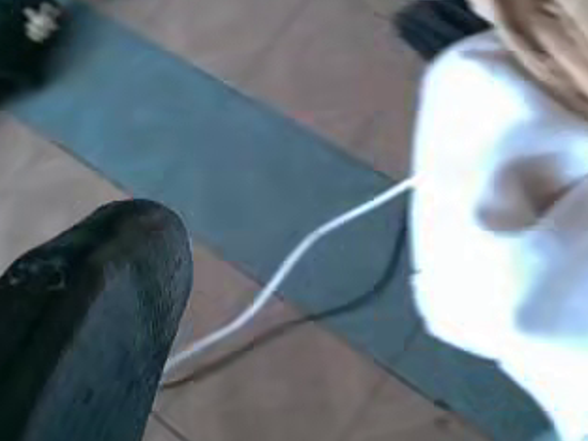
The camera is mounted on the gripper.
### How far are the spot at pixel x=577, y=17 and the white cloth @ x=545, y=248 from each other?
2.2 inches

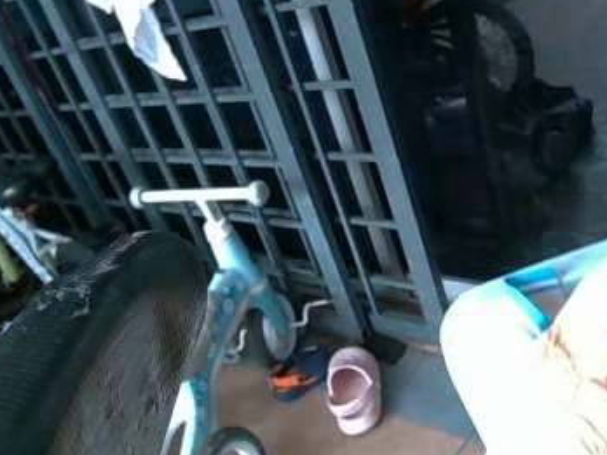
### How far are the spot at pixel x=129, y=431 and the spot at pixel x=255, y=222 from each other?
52.5 inches

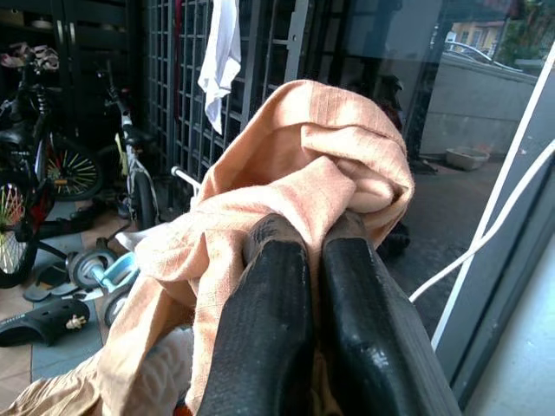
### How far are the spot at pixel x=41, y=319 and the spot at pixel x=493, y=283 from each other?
47.2 inches

